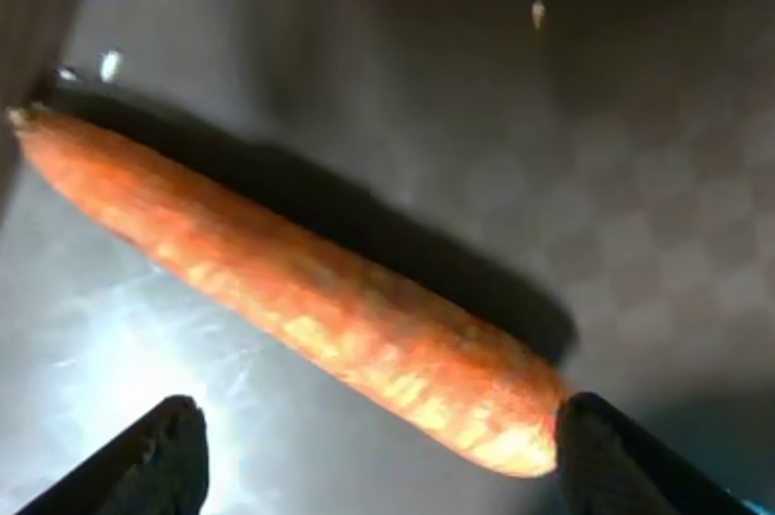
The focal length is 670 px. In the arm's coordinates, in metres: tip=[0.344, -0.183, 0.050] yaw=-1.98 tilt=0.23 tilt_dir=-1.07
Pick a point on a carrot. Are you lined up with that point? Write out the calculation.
Carrot: pixel (399, 344)
Going straight down, the gripper lands at: (343, 319)
Error right in the picture ≈ 0.011 m
Error up in the picture ≈ -0.006 m
Picture right, in the arm's axes = (cos(yaw), sin(yaw)) = (cos(-1.98), sin(-1.98)) = (-0.398, -0.917)
Picture up, in the arm's axes = (-sin(yaw), cos(yaw)) = (0.917, -0.398)
Move = error right × picture right + error up × picture up = 0.011 × (-0.398, -0.917) + (-0.006) × (0.917, -0.398) = (-0.010, -0.008) m
Target = tip + move = (0.344, -0.183) + (-0.010, -0.008) = (0.334, -0.191) m
Distance to move = √((-0.010)² + (-0.008)²) = 0.013 m
Lined up (within 0.02 m)? 0.013 < 0.02, so yes
